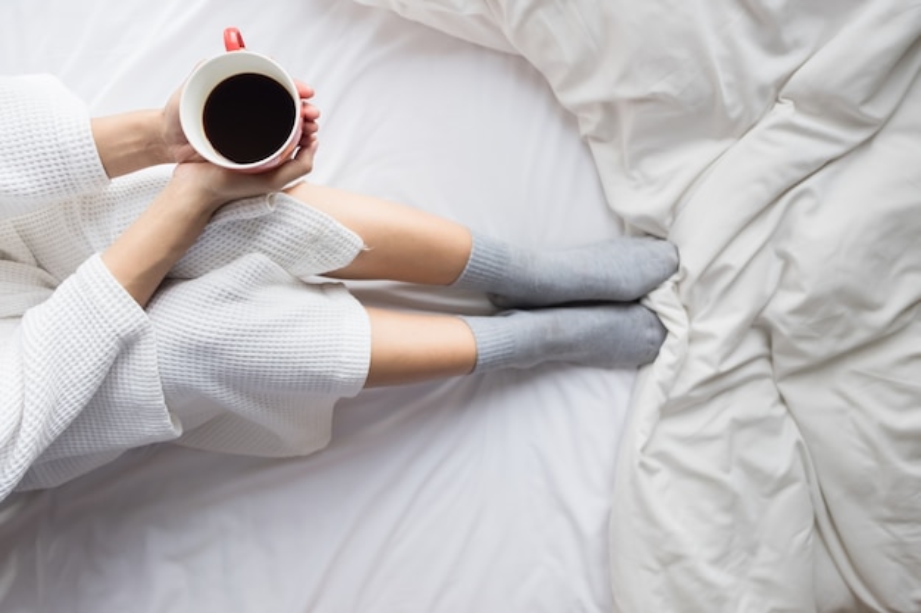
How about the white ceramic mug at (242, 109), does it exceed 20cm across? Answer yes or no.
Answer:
No
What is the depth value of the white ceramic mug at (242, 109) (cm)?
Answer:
85.8cm
